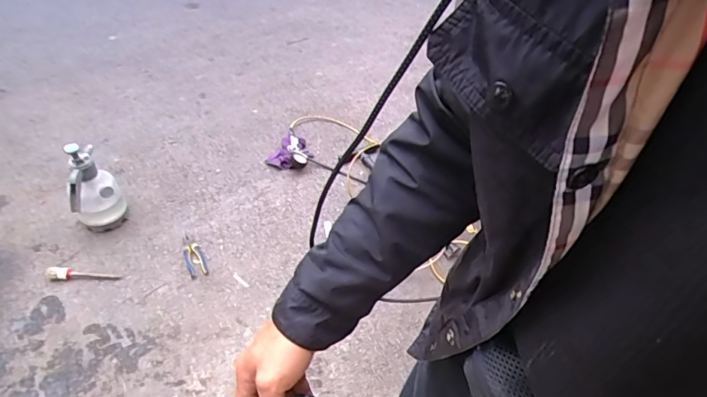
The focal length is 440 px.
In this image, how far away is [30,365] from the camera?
1.170 meters

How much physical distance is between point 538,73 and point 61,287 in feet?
4.938

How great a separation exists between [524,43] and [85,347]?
139.3 centimetres

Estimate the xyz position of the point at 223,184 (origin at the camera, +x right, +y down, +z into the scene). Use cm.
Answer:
(-50.5, -5.2, 171.6)

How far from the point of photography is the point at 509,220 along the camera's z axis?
272 mm

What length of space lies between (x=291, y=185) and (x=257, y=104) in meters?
0.562

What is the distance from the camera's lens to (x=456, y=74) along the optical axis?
9.86 inches

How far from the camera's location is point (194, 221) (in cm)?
157.7

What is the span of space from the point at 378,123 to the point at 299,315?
1.733m

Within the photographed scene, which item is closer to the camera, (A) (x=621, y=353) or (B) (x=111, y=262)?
(A) (x=621, y=353)

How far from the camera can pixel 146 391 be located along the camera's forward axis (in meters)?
1.177

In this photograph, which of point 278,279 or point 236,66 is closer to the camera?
point 278,279

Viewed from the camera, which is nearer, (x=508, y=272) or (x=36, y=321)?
(x=508, y=272)

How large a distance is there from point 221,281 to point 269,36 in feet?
5.520

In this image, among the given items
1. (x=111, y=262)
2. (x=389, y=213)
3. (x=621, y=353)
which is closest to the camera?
(x=621, y=353)

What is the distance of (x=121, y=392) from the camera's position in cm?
116.7

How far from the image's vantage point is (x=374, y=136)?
6.488ft

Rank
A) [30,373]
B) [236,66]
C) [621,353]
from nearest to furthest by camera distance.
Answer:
1. [621,353]
2. [30,373]
3. [236,66]

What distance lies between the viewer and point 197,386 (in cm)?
120.6

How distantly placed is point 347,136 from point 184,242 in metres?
0.894

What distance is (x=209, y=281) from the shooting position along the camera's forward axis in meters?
1.432

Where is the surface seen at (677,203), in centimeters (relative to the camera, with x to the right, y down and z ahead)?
(13.6, 0.2, 18.5)

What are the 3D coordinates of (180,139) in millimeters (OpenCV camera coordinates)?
(-706, -242, 1805)
